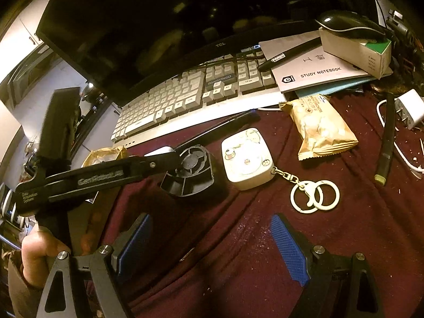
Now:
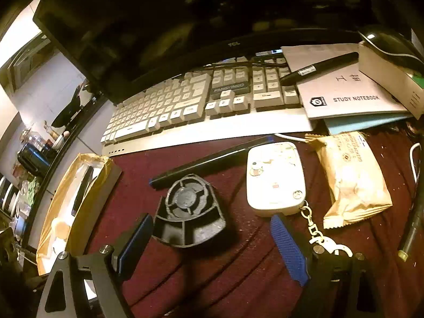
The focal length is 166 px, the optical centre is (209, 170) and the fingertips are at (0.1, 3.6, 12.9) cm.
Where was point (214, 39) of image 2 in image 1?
[204, 42]
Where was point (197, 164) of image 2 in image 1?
[200, 137]
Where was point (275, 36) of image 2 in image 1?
[254, 34]
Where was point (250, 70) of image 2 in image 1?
[235, 64]
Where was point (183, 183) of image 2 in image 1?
[190, 151]
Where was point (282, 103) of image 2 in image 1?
[261, 85]
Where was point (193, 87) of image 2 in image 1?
[190, 82]
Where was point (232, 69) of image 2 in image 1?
[220, 65]
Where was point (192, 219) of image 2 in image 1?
[192, 176]
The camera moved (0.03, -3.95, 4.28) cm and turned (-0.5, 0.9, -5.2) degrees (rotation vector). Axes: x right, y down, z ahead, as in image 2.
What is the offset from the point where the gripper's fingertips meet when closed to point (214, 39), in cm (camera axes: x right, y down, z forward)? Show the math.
Match in image 1: (204, 42)
Lens distortion: too large to triangulate
Depth by eye ≈ 19.7 cm
Right of the camera ≈ 0.8 cm
Down from the camera ≈ -20.3 cm
From the fingertips = (right, down, depth) - fingertips = (0.8, -20.3, 19.7) - (0.1, 3.6, 12.9) = (0.7, -23.9, 6.8) cm
Between the fingers? no
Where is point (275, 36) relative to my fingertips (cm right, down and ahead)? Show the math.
Match in image 1: (254, 34)
Lens distortion: too large to triangulate
Depth by eye ≈ 16.5 cm
Right of the camera ≈ 9.4 cm
Down from the camera ≈ -19.4 cm
From the fingertips = (right, down, depth) - fingertips = (9.4, -19.4, 16.5) - (0.1, 3.6, 12.9) = (9.3, -23.0, 3.6) cm
Between the fingers? no
